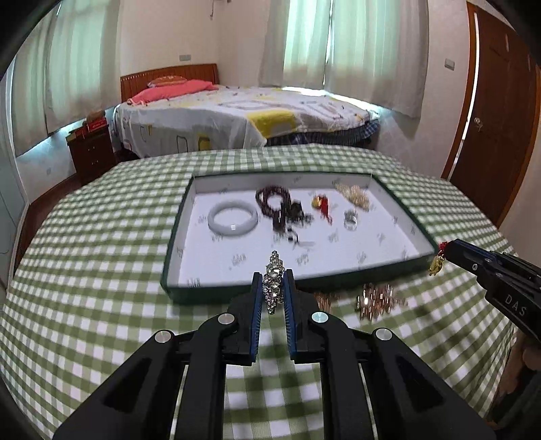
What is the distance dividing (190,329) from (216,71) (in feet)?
10.21

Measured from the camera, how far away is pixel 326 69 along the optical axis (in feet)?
4.75

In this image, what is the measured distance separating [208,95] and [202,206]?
1.37m

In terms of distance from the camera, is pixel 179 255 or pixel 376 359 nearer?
pixel 376 359

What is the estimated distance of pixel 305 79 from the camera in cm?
156.2

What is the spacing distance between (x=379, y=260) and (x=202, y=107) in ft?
2.54

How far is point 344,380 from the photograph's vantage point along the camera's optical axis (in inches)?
1.72

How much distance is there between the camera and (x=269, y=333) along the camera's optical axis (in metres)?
0.17

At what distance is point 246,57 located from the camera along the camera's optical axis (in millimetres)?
1874

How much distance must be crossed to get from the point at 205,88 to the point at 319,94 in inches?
46.79

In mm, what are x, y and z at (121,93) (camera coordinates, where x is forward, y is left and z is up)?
(1411, 1617, 1418)

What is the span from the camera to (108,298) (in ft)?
0.56

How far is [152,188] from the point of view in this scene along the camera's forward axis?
348mm

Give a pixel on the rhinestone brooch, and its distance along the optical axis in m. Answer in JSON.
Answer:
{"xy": [274, 286], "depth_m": 0.124}

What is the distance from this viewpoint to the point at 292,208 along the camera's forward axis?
0.958 feet

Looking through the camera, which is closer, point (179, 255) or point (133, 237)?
point (179, 255)

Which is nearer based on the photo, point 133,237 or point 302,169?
point 133,237

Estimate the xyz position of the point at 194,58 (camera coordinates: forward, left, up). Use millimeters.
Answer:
(1900, 1034, 2199)
